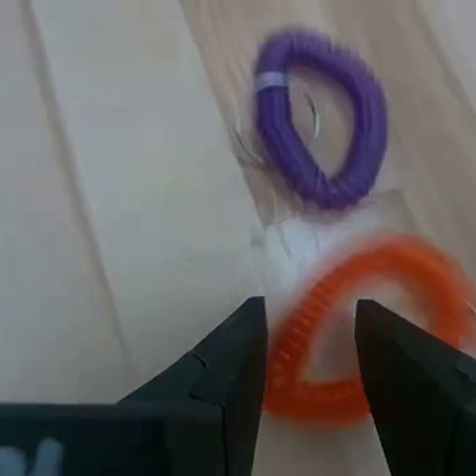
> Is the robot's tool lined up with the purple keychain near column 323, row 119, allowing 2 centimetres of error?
no
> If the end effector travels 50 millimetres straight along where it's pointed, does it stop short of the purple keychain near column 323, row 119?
no
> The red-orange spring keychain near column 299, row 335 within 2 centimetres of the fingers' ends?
yes
